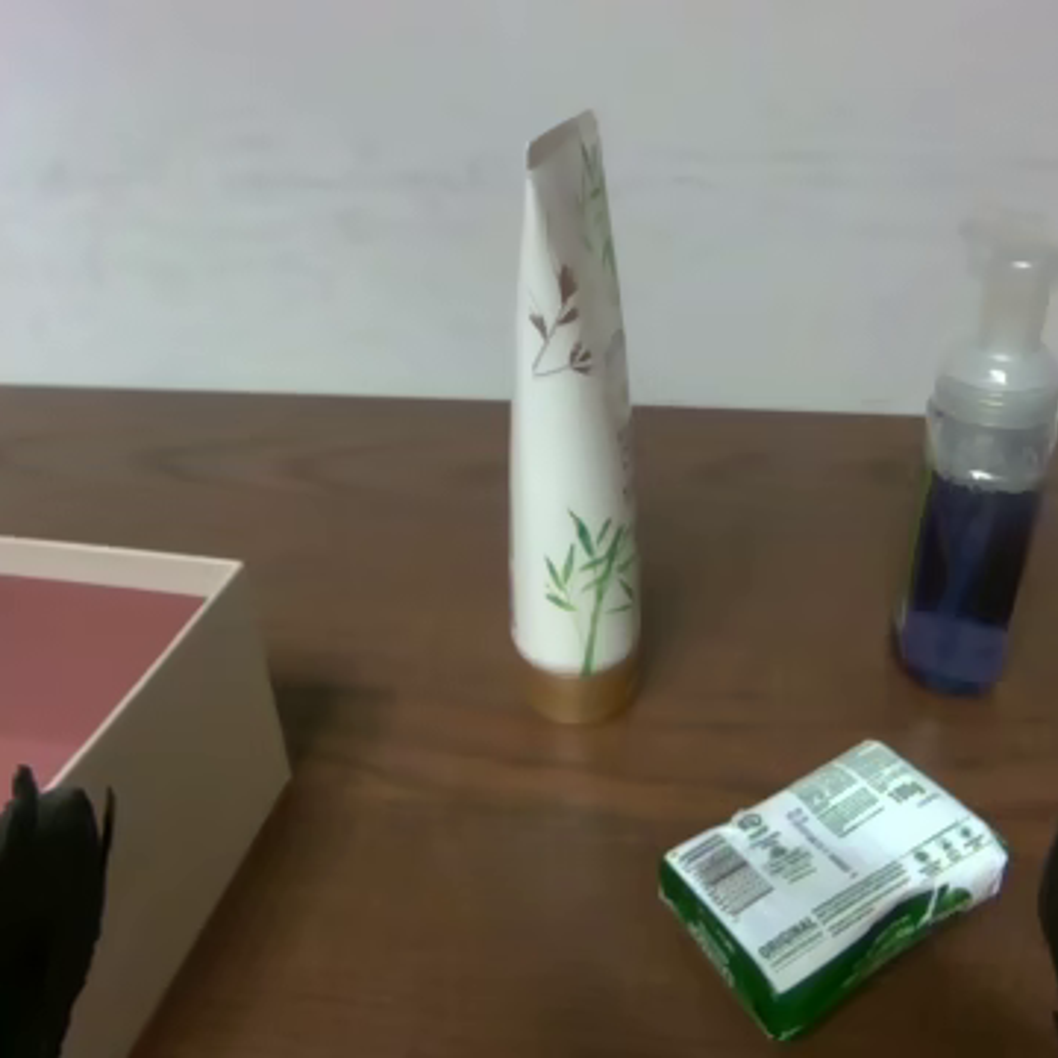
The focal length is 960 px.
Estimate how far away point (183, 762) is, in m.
0.268
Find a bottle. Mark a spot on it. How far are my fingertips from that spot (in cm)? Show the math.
Where the fingertips would meet: pixel (567, 875), depth ≈ 9.5 cm
Bottle: pixel (1000, 377), depth ≈ 32.7 cm
Forward = object depth - fingertip depth = 32.7 - 9.5 = 23.2 cm
Right of the fingertips ≈ 14.8 cm
Down from the fingertips ≈ -8.5 cm
Total distance = sqrt(forward^2 + right^2 + down^2) = sqrt(23.2^2 + 14.8^2 + (-8.5)^2) = 28.8 cm
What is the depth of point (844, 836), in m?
0.276
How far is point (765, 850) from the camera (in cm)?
27.4
